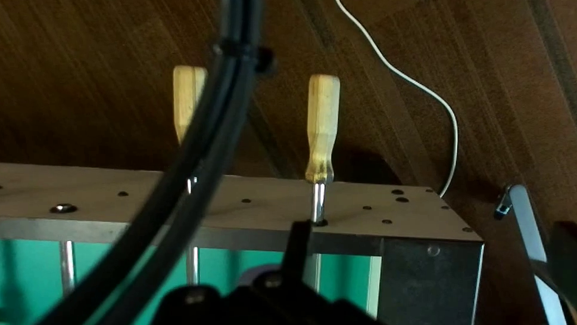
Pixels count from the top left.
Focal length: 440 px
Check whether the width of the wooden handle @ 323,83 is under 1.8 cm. no
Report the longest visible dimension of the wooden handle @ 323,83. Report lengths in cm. roughly 12.3 cm
